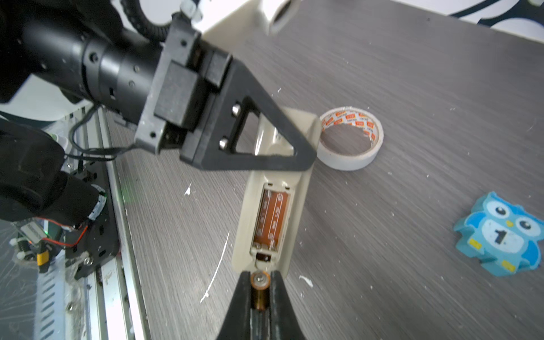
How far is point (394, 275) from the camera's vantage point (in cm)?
20.0

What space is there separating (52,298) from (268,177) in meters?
0.338

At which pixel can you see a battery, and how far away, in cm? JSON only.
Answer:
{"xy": [259, 279], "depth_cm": 8.8}

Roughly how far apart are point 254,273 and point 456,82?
423 millimetres

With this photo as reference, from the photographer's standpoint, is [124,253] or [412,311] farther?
[124,253]

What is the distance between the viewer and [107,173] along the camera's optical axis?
1.151 ft

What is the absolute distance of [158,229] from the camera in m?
0.278

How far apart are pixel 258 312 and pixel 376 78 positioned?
39.7 centimetres

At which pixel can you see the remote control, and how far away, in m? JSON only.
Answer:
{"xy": [296, 189], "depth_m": 0.143}

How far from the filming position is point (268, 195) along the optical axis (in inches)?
5.69

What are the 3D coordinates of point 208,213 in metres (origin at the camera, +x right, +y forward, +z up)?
(-0.074, 0.275, -0.055)

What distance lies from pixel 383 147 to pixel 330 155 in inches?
3.39

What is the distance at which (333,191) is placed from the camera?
255 mm

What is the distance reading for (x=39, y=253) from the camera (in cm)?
24.8

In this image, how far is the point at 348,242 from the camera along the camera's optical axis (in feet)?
0.728

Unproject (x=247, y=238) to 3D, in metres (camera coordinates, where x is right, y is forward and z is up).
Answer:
(-0.009, 0.146, -0.048)

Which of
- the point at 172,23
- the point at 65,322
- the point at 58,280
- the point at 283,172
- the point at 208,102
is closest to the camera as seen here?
the point at 172,23

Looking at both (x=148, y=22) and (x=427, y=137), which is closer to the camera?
(x=148, y=22)

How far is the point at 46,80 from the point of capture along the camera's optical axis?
130 mm
